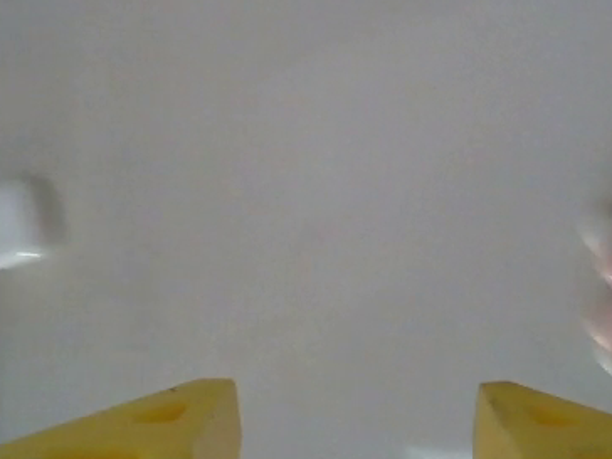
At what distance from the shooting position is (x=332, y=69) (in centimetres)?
24.4

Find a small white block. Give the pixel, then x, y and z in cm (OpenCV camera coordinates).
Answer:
(10, 224), at (-15.5, -0.3, 35.8)

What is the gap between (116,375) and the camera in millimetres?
360

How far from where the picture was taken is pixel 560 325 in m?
0.212

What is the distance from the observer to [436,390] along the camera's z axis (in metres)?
0.245

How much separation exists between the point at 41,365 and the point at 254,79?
236 millimetres

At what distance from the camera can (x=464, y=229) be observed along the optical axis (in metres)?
0.225

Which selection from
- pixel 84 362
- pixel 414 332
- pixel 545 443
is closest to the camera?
pixel 545 443

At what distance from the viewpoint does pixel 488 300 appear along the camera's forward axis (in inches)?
8.87

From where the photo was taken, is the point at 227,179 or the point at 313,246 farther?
the point at 227,179

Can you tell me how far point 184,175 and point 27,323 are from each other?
16.8 centimetres

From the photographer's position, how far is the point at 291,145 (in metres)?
0.262

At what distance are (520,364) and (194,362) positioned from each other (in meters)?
0.160

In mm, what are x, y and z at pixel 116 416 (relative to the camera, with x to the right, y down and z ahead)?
(-22, 22, 81)

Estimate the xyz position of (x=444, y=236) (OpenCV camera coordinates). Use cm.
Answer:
(4.9, 0.2, 23.0)

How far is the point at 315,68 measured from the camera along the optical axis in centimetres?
24.8

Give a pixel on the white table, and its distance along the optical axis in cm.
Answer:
(352, 24), 23.5 cm

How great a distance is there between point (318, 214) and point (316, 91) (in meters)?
0.048

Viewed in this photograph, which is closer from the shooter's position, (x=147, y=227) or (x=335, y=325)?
(x=335, y=325)
